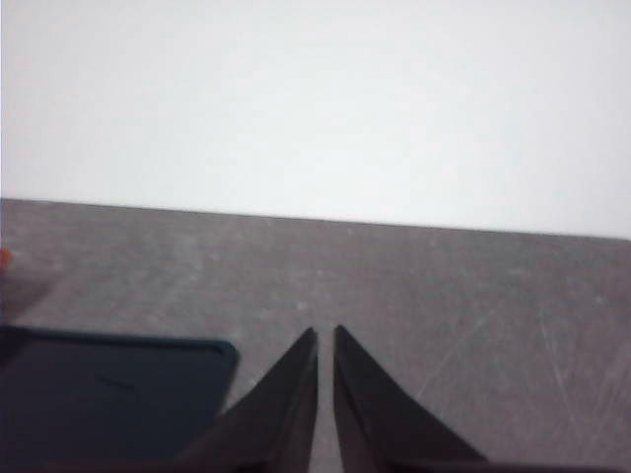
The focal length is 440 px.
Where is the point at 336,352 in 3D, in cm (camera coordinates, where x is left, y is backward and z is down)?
(-0.3, -10.6, 2.8)

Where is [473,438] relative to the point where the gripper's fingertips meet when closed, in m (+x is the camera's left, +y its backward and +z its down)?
(-0.124, -0.249, 0.140)

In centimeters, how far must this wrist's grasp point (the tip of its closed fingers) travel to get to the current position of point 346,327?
38.7

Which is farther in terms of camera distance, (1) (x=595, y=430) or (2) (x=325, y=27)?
(2) (x=325, y=27)

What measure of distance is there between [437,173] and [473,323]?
29.0cm

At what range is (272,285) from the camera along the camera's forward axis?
0.576 meters

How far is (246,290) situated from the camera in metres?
0.563

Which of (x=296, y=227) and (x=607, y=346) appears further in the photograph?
(x=296, y=227)

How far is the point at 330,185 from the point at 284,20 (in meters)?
0.260

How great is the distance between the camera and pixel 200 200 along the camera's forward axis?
78.3 centimetres

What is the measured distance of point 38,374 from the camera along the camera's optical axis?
0.405m

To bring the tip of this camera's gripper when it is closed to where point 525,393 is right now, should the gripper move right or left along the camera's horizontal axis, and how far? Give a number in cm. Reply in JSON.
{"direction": "right", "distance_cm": 18.9}

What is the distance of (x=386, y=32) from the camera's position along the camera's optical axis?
63.8 cm

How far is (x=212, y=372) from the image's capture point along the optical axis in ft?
1.372

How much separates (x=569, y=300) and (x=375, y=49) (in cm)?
43.6

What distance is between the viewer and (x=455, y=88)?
66.7cm

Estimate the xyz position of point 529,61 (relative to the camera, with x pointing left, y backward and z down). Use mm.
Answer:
(-297, -643, -250)

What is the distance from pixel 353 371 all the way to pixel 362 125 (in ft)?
2.107

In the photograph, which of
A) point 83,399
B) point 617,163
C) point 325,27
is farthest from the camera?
point 617,163

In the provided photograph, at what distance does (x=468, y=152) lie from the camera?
0.709 m

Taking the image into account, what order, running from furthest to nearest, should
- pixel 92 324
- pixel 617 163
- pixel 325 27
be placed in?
pixel 617 163, pixel 325 27, pixel 92 324

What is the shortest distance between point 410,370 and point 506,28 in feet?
1.615

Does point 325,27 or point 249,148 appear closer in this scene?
point 325,27

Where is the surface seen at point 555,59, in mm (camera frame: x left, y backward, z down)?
(-332, -639, -252)

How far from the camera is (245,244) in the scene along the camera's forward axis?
678 millimetres

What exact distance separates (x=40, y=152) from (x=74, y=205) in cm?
10.3

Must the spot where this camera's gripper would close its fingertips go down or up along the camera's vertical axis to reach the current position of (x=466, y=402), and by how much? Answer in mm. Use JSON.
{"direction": "down", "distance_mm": 124}
